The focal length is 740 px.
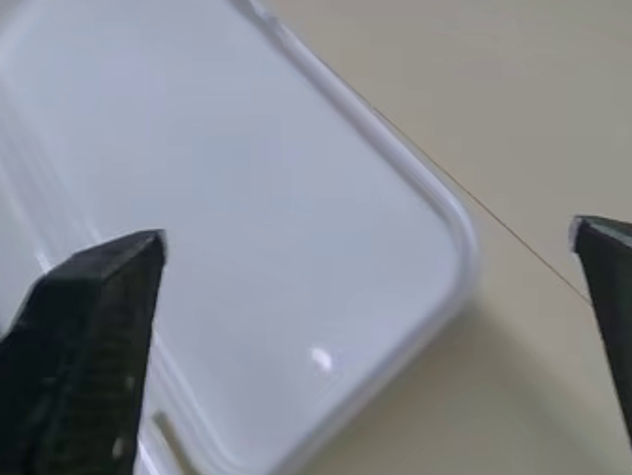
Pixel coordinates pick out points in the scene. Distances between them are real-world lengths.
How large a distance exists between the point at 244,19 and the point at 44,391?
172mm

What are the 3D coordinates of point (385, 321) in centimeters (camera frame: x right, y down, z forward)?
(1.6, 2.0, 17.9)

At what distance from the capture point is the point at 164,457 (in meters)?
0.198

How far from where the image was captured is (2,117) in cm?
26.7

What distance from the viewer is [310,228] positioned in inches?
7.69

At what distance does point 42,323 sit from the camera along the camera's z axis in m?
0.074

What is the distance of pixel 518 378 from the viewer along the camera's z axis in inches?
8.71

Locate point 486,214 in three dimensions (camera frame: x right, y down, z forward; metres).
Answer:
(0.060, -0.008, 0.259)

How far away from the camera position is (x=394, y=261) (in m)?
0.181

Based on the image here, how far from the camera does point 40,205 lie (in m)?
0.244

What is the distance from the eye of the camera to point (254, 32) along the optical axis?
0.215m

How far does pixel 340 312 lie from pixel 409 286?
0.020 m

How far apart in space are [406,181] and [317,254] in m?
0.030

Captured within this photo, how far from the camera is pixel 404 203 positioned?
18.4cm

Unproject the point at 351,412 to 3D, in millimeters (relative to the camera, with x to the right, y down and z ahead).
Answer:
(9, 43, 185)

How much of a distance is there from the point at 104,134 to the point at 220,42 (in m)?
0.053

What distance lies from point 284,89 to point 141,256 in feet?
0.391

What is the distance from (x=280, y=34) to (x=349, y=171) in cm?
4.8
